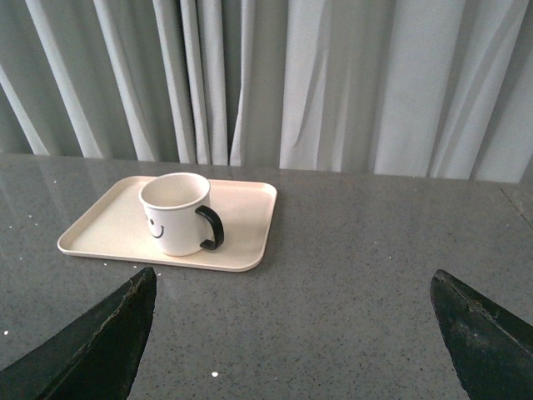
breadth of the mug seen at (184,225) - 7.9 cm
